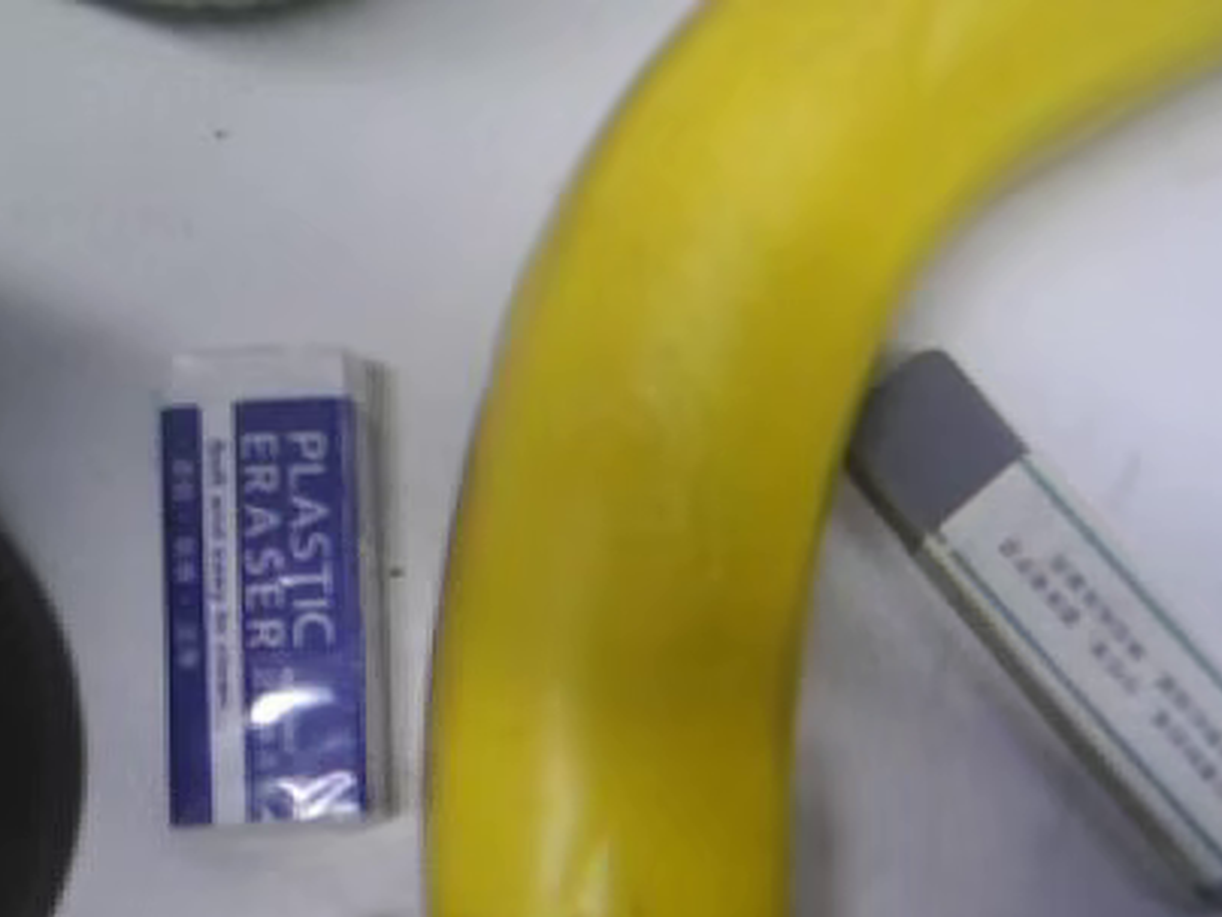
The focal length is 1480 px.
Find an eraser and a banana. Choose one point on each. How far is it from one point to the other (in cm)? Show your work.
Eraser: pixel (279, 709), depth ~ 15.1 cm
Banana: pixel (703, 310), depth ~ 13.1 cm
Offset across the image ~ 5.6 cm
Depth offset = 15.1 - 13.1 = 2.0 cm
Distance = sqrt(offset across the image**2 + depth offset**2) = sqrt(5.6**2 + 2.0**2) = 5.9 cm
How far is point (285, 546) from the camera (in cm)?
15.3
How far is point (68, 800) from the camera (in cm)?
15.6
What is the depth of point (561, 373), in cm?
13.2
